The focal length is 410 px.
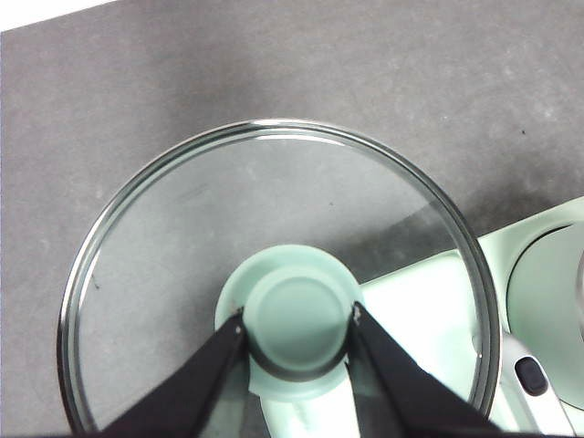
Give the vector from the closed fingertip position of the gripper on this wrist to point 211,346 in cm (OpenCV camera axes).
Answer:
(-2.1, 0.0, -2.7)

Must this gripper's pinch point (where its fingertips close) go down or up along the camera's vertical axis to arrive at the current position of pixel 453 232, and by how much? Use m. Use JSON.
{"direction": "up", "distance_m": 0.024}

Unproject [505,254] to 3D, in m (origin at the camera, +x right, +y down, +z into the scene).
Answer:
(0.174, 0.029, 0.350)

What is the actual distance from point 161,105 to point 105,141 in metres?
0.065

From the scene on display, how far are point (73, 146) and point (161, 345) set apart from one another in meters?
0.210

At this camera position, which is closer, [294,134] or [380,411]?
[380,411]

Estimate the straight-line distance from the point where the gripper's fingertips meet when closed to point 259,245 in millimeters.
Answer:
275

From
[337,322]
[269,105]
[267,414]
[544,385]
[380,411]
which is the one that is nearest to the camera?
[380,411]

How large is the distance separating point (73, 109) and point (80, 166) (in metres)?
0.061

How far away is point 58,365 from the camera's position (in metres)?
0.143

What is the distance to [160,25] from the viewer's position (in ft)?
1.451

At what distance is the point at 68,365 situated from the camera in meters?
0.143

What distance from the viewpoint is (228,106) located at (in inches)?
16.78

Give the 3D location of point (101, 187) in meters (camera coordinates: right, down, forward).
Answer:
(-0.188, -0.031, 0.397)

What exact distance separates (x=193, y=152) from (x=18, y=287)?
0.306 meters

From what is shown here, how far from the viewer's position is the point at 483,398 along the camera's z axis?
6.25 inches

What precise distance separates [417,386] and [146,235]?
35.3cm

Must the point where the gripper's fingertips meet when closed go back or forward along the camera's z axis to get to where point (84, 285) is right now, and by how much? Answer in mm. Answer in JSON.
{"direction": "forward", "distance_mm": 24}

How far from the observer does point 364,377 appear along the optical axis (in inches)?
3.33

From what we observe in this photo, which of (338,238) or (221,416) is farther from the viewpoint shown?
(338,238)

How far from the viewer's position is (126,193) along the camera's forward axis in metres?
0.154

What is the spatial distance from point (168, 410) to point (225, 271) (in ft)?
1.044

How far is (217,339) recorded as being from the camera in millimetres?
99

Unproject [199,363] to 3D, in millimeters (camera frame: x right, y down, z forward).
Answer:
(-21, 31, 88)

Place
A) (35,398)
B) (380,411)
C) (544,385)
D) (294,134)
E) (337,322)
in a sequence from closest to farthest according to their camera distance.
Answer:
1. (380,411)
2. (337,322)
3. (294,134)
4. (544,385)
5. (35,398)

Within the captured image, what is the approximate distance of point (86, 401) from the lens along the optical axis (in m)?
0.145
